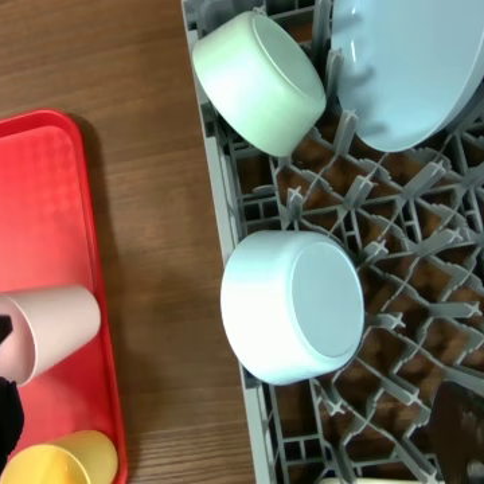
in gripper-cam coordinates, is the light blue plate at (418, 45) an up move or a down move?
up
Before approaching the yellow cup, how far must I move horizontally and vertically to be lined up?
5.8 inches left and 10.3 inches down
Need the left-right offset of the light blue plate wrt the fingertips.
5.5 inches right
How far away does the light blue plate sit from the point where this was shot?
~12.3 inches
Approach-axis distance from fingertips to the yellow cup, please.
~7.4 inches
